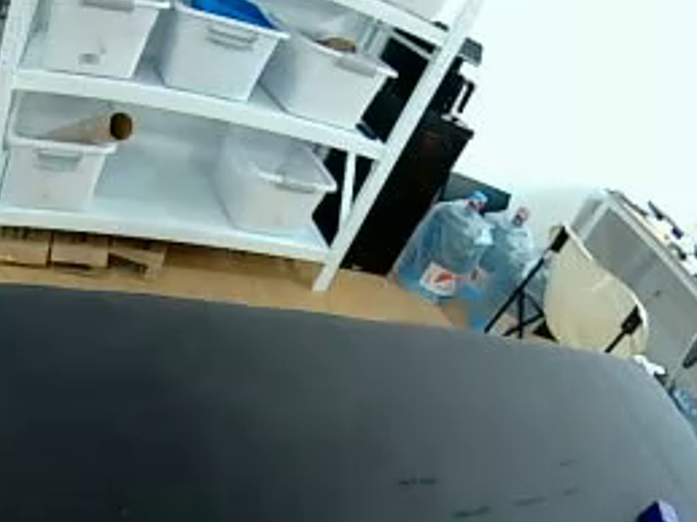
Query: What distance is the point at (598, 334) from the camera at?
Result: 161 centimeters
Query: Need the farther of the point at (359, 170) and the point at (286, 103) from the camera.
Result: The point at (359, 170)
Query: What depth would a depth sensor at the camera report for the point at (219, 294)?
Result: 167 centimeters
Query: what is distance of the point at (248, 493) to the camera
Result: 32 centimeters
